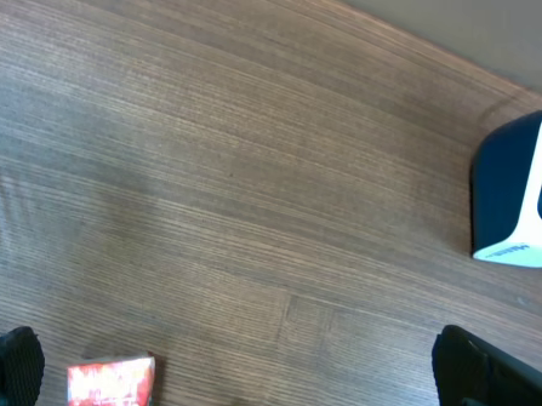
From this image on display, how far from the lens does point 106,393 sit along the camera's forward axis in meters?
0.225

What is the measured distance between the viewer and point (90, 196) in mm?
279

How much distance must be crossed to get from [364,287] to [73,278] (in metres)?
0.223

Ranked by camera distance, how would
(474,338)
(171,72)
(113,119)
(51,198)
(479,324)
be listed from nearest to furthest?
1. (474,338)
2. (51,198)
3. (113,119)
4. (171,72)
5. (479,324)

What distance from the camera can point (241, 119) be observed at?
0.331 metres

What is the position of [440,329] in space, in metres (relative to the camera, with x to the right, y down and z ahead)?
(0.141, 0.106, 0.338)

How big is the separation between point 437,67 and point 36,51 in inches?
14.43

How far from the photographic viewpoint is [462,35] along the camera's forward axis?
0.399 meters

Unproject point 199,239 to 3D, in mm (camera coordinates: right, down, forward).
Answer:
(-55, 28, 296)

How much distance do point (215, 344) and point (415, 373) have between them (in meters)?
0.165

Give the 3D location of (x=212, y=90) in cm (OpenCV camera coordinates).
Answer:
(-5.0, -9.5, 33.0)

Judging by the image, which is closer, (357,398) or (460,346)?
(460,346)

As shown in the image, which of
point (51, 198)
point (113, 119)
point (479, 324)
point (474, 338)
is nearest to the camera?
point (474, 338)

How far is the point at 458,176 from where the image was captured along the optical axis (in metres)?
0.383

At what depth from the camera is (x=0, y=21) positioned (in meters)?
0.291

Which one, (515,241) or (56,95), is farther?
(515,241)

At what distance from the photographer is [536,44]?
0.384 meters

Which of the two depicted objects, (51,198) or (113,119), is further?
(113,119)

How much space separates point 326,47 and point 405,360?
0.282 m

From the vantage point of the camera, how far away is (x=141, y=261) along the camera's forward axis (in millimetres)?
280

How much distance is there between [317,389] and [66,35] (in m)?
0.339

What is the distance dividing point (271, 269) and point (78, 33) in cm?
24.5

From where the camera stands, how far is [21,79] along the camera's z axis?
0.935 feet
